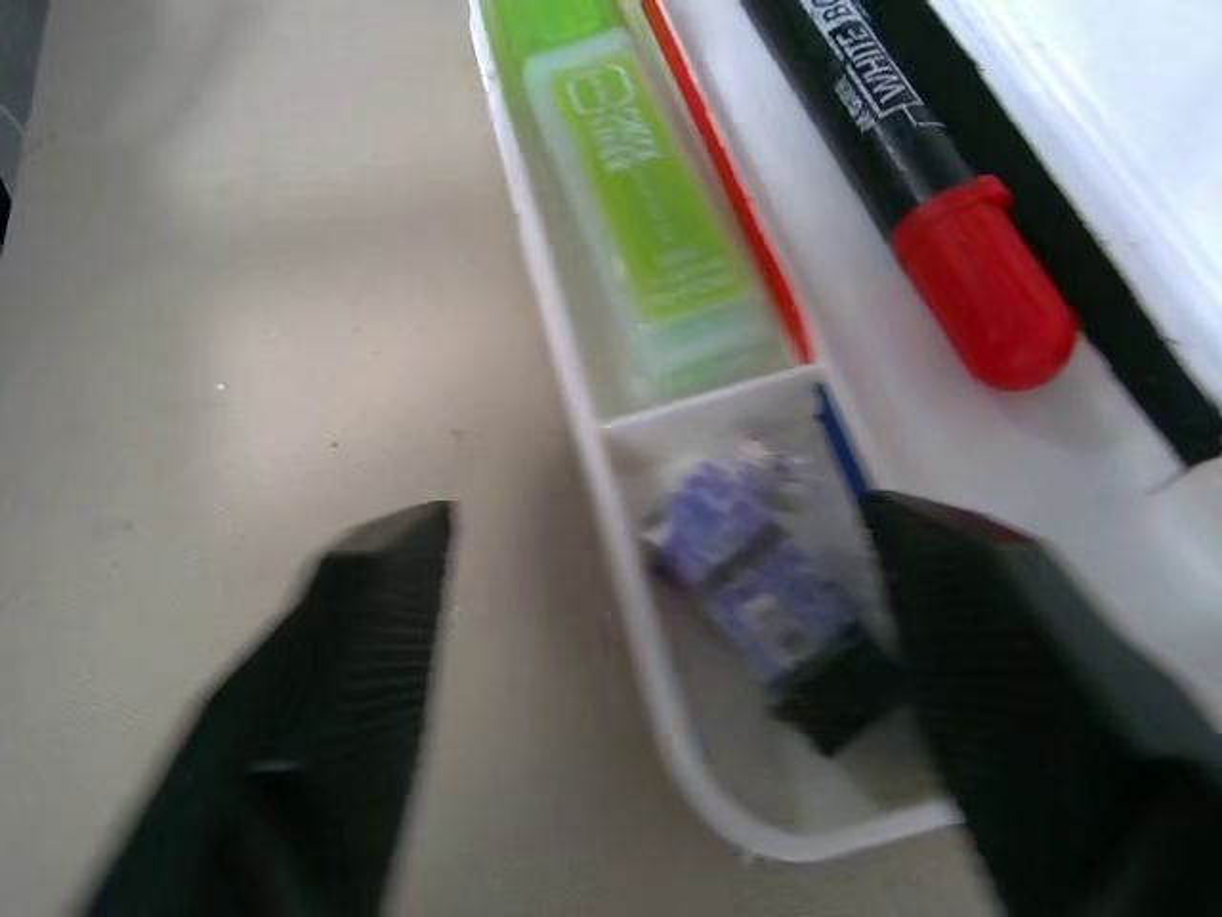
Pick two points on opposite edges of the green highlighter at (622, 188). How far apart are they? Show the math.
True span ≈ 2.4 cm
Opposite edges: (573, 207), (692, 162)
Span in pixels = √((692 - 573)² + (207 - 162)²) = 127 px
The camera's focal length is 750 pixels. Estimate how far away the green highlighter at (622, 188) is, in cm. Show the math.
Distance from the camera = focal length × true span / span in pixels = 750 × 2.4 / 127 = 14.2 cm
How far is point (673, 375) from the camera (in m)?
0.13
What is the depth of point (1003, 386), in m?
0.12
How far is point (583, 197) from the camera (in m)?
0.14
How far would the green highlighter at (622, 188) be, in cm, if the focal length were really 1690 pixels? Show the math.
Distance from the camera = focal length × true span / span in pixels = 1690 × 2.4 / 127 = 31.9 cm
